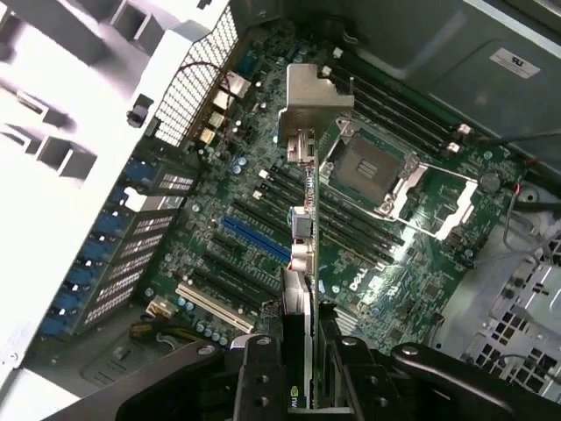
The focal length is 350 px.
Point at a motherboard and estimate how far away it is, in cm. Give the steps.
Position in the image: (396, 256)
Endpoints: (187, 143), (451, 294)
Size in pixels = sqrt((451 - 187)^2 + (294 - 143)^2) = 304 px
Real size: about 30.5 cm
Distance from the camera = focal length * real size / size in pixels = 350 * 30.5 / 304 = 35.1 cm
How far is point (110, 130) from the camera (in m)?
0.364
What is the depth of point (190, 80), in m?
0.249
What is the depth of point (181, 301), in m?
0.349
